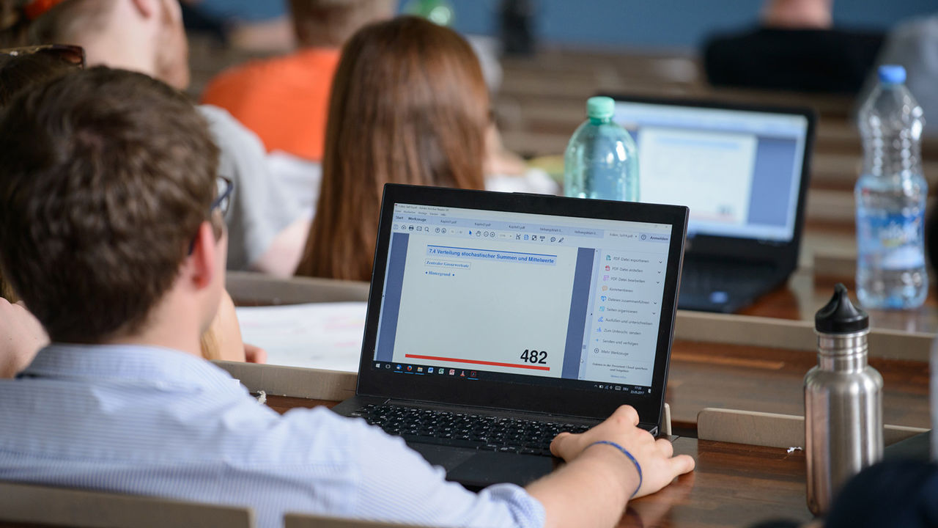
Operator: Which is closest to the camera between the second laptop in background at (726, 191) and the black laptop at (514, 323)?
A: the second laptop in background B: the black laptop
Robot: B
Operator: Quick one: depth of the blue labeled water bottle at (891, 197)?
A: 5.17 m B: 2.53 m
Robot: B
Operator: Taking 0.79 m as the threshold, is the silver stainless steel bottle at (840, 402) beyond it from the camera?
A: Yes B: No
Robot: A
